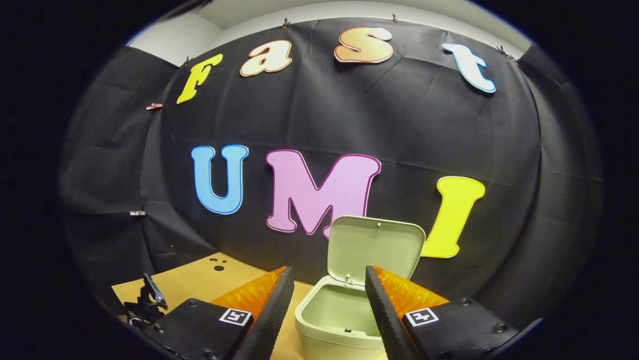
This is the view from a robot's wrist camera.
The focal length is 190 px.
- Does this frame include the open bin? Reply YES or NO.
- YES
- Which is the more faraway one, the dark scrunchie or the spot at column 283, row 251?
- Not in view
